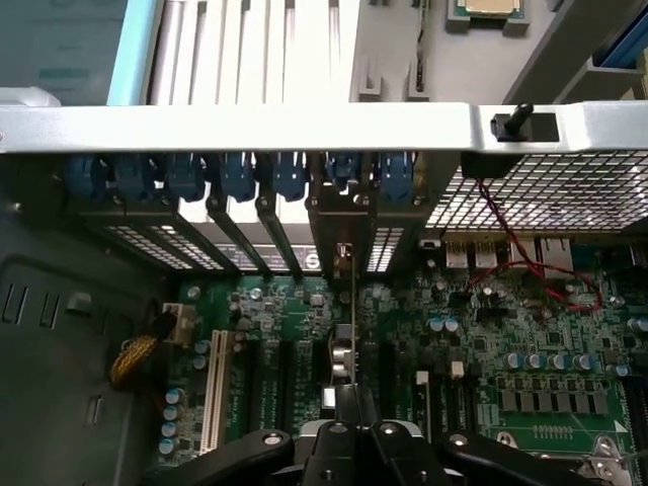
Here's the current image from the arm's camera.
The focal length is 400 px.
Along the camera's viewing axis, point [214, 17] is 350 mm out.
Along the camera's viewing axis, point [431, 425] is 229 mm out.
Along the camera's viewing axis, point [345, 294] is 257 mm out.
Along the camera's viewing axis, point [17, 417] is 146 mm out.
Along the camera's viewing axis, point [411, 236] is 183 mm out.
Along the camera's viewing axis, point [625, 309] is 247 mm out.
